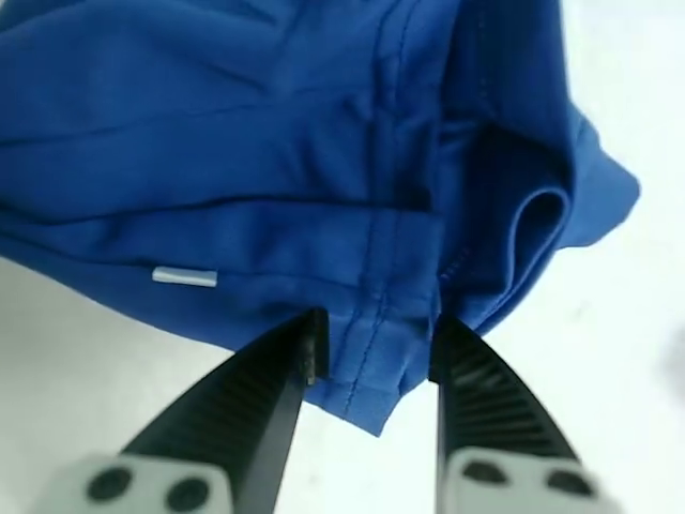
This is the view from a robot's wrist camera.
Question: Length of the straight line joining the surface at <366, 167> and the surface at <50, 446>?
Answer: 16.1 cm

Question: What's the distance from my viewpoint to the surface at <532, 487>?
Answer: 7.2 cm

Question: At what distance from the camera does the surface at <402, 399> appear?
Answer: 17.9 cm

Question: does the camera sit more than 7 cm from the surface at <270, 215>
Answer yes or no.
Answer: yes

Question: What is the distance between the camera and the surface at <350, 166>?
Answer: 13.9 cm

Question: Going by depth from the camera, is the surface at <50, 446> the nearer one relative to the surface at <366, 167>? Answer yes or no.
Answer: no

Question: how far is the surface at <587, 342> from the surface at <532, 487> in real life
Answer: 11.6 cm

